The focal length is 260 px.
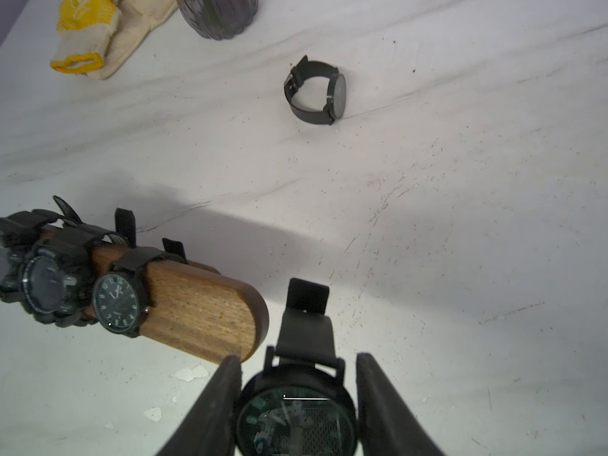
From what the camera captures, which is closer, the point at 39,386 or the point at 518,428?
the point at 518,428

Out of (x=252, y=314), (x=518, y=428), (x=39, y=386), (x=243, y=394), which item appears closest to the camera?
(x=243, y=394)

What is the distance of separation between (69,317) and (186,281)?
0.092m

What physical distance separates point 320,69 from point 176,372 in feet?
1.065

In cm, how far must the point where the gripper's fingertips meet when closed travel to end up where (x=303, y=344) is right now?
1.3

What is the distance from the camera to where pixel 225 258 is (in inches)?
10.32

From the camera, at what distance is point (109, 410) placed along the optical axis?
0.243 m

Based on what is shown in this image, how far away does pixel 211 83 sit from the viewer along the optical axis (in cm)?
31.6

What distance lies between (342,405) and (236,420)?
3.3 cm

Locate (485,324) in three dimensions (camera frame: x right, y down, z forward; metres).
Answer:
(0.152, 0.075, 0.221)

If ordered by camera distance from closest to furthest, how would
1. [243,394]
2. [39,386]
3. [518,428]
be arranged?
[243,394], [518,428], [39,386]

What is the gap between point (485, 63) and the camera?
0.901ft

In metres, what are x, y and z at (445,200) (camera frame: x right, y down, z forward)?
(0.135, -0.024, 0.248)

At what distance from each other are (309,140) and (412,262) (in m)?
0.156

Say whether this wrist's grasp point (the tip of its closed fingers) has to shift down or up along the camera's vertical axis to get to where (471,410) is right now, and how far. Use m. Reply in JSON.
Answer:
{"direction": "down", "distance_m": 0.085}

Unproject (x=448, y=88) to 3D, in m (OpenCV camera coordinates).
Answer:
(0.153, -0.138, 0.273)

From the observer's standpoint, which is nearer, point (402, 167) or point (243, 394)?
point (243, 394)

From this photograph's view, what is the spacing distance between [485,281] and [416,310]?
0.207 feet

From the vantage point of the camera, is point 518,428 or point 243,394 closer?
point 243,394

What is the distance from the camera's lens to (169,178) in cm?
29.3

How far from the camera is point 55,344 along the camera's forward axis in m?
0.265

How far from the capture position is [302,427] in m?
0.080

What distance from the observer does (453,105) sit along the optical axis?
26.8 centimetres

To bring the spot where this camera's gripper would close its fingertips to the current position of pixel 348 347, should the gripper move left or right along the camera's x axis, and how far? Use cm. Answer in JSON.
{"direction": "right", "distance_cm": 4.2}

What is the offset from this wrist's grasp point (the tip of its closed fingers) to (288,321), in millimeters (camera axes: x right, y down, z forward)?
(-4, -14, 5)

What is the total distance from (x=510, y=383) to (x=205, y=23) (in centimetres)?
46.7

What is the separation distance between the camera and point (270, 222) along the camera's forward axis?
0.869ft
